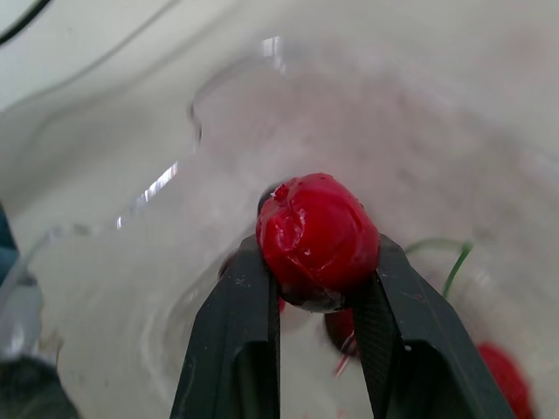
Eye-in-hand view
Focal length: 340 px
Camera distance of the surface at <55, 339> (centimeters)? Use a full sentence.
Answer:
Looking through the camera, the surface at <55, 339> is about 17.8 cm away.
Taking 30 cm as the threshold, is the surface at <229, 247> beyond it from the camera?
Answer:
no
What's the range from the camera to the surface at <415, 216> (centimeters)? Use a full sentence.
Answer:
The camera sees the surface at <415, 216> at a depth of 15.0 cm.
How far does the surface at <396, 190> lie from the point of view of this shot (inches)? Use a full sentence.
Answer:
From the viewpoint of this photo, the surface at <396, 190> is 6.1 in away.
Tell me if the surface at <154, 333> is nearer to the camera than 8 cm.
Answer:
no
